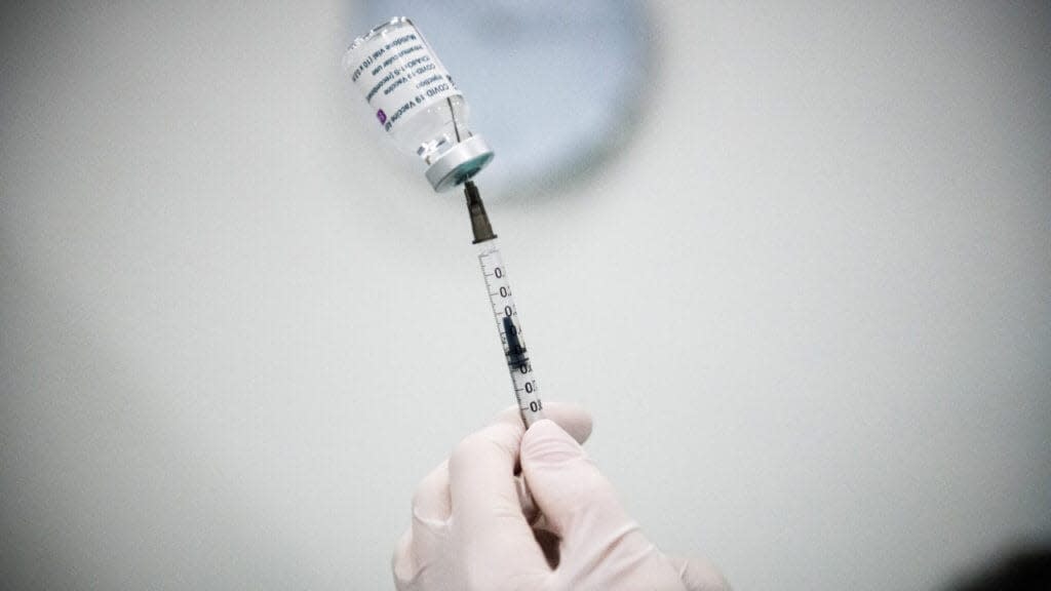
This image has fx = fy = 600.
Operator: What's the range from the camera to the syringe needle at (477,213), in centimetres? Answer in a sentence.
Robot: In this image, the depth of the syringe needle at (477,213) is roughly 18.1 cm.
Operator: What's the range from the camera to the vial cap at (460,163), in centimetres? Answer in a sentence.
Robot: In this image, the depth of the vial cap at (460,163) is roughly 16.7 cm.
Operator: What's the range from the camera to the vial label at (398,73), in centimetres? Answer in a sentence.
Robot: In this image, the depth of the vial label at (398,73) is roughly 16.6 cm.
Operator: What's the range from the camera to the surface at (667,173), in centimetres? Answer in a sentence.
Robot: In this image, the depth of the surface at (667,173) is roughly 22.9 cm.
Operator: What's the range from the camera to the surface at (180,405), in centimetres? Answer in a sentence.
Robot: In this image, the depth of the surface at (180,405) is roughly 21.7 cm.
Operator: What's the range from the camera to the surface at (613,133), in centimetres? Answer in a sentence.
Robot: In this image, the depth of the surface at (613,133) is roughly 22.4 cm.
